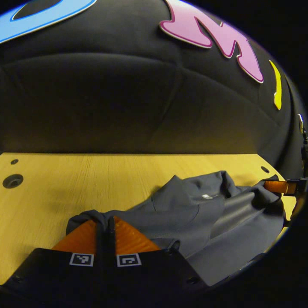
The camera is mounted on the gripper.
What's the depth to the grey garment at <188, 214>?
19.7 cm
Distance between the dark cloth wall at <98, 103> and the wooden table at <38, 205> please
23.0 cm
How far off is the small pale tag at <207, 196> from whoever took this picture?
26.2 cm
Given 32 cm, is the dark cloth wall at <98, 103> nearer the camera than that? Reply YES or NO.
YES
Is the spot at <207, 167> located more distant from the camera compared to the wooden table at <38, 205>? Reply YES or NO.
YES
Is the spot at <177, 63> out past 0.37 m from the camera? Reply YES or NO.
NO
